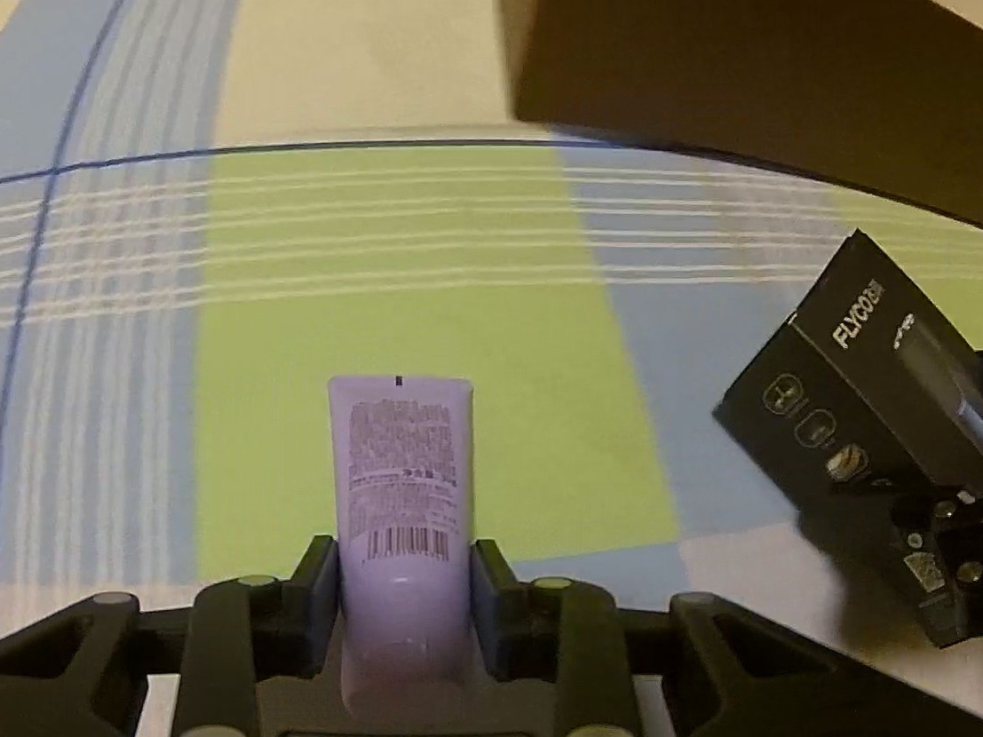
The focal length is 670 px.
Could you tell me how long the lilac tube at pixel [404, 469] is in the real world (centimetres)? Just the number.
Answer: 6.4
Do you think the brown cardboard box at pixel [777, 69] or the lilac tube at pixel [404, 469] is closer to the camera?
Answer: lilac tube
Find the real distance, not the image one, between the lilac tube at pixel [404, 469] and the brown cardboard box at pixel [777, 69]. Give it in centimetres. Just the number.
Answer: 22.3
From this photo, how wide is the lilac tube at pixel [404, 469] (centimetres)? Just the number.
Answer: 2.7
